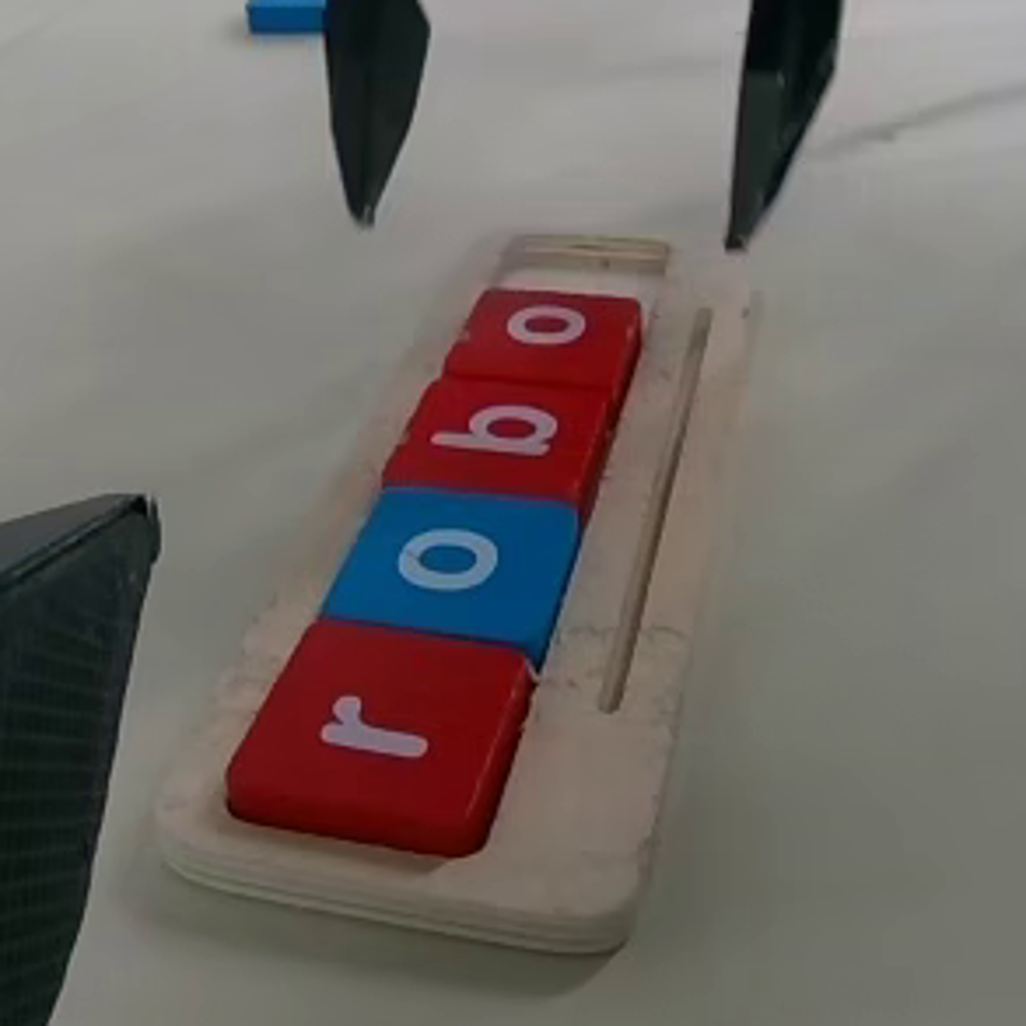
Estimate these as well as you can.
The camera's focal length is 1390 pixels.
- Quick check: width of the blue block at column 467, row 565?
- I'd estimate 0.030 meters.
